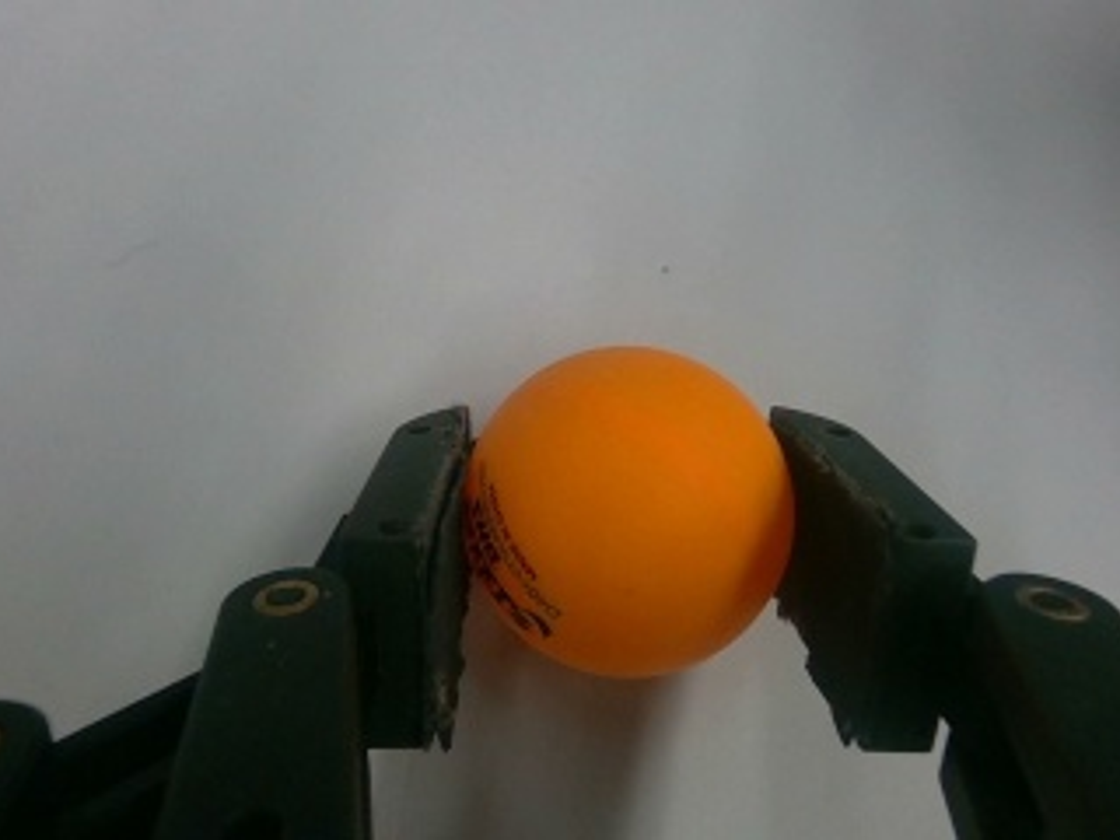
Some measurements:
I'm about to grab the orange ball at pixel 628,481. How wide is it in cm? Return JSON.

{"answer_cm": 3.4}

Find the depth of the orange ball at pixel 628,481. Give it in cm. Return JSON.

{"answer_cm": 7.0}

